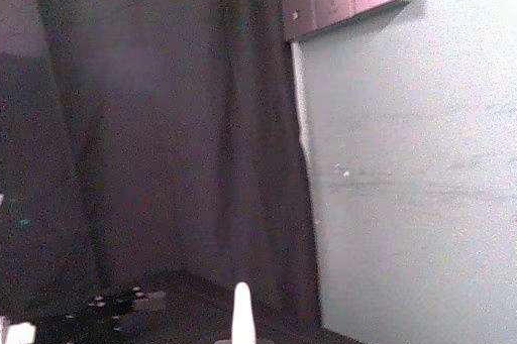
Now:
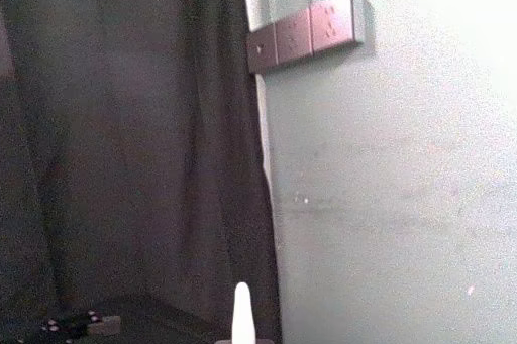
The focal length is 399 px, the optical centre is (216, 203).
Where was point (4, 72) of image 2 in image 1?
[38, 52]
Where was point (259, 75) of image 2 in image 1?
[295, 42]
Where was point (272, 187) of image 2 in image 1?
[309, 160]
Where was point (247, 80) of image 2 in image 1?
[283, 48]
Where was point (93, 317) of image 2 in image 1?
[138, 293]
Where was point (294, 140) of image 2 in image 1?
[333, 111]
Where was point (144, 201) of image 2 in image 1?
[180, 177]
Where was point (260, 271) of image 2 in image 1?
[297, 247]
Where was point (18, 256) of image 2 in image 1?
[59, 234]
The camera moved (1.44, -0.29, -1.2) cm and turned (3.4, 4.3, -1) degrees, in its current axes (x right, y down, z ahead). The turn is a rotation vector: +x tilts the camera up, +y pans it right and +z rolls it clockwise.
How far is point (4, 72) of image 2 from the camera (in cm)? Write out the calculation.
Match in image 1: (38, 52)
Lens distortion: small
Without the rotation = (38, 52) rotated by (-3.4, -4.3, 1) degrees = (8, 70)
Disparity in x = 8 − 4 = 4 px, too small to triangulate
Depth by eye ≈ 71.0 cm
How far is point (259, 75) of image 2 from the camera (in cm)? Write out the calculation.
Match in image 1: (295, 42)
Lens distortion: small
Without the rotation = (295, 42) rotated by (-3.4, -4.3, 1) degrees = (265, 72)
Disparity in x = 265 − 259 = 6 px, too small to triangulate
Depth by eye ≈ 89.4 cm
